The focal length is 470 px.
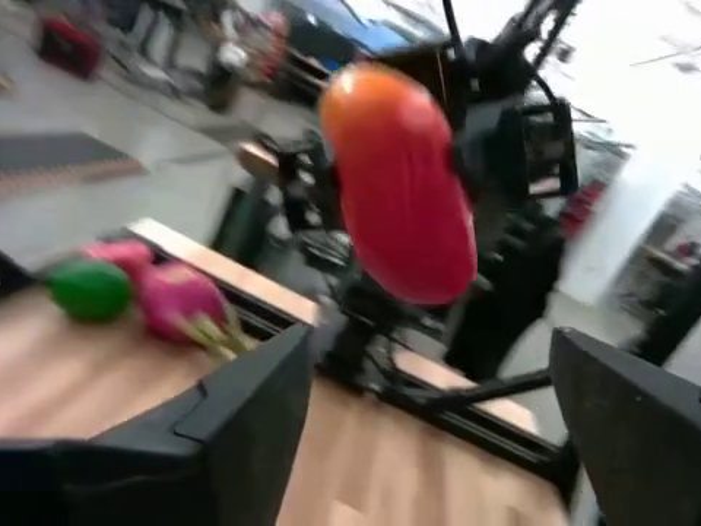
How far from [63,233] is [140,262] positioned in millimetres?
1983

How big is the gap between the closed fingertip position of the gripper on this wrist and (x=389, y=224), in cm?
14.2

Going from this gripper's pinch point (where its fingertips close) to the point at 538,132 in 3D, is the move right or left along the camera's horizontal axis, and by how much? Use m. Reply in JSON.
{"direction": "right", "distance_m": 0.105}

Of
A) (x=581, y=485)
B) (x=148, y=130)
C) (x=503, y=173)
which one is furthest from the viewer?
(x=148, y=130)

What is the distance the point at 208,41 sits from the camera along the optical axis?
16.797ft

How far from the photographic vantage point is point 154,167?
347.8 centimetres

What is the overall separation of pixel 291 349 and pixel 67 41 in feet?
17.344

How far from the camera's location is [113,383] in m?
0.504

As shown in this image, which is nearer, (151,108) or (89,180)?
(89,180)

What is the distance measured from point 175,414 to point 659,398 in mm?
70

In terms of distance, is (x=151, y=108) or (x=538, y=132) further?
(x=151, y=108)

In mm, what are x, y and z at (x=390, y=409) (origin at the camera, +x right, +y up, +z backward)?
(57, -206, -660)

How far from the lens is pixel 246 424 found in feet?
0.230

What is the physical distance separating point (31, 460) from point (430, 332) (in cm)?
63.6

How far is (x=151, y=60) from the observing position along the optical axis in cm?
517.9

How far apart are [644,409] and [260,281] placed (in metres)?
0.762

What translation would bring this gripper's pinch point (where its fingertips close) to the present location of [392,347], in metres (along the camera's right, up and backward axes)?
(0.039, -0.100, -0.567)

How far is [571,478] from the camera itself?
2.144 feet

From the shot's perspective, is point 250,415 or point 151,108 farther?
point 151,108

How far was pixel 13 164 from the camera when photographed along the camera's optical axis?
2.648 meters

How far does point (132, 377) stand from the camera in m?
0.521

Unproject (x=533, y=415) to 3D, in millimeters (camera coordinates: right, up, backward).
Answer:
(316, -264, -783)

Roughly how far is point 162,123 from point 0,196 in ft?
7.648

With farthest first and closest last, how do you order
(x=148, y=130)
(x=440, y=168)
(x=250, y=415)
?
(x=148, y=130)
(x=440, y=168)
(x=250, y=415)

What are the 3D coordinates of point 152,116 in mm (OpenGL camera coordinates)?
(-1784, 1334, -4492)

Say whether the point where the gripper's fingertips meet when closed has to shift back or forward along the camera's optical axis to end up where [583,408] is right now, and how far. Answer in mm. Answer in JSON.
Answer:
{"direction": "back", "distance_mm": 21}

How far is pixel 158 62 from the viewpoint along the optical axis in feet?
17.028
